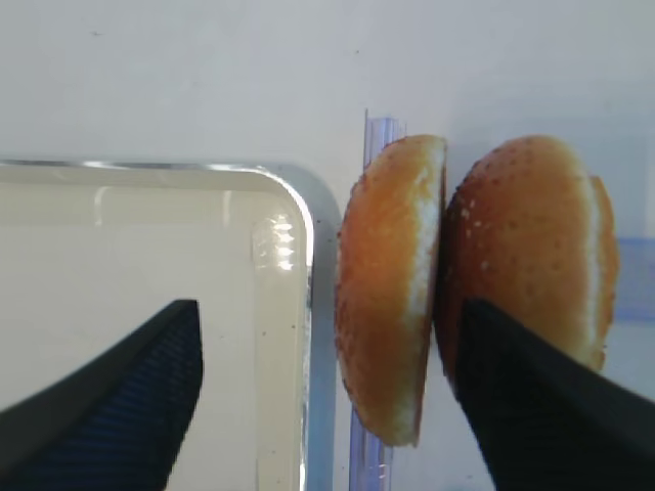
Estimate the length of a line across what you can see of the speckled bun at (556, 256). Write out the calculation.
Real size ≈ 4.3 cm
Opposite edges: (450, 248), (618, 262)
Size in the image = √((618 - 450)² + (262 - 248)²) = 169 px
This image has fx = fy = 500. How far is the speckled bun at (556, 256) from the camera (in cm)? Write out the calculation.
Depth = focal length × real size / size in the image = 500 × 4.3 / 169 = 12.7 cm
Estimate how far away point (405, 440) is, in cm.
13.5
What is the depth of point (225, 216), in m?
0.233
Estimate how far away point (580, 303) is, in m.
0.116
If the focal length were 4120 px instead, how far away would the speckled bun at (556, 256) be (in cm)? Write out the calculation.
Depth = focal length × real size / size in the image = 4120 × 4.3 / 169 = 104.8 cm
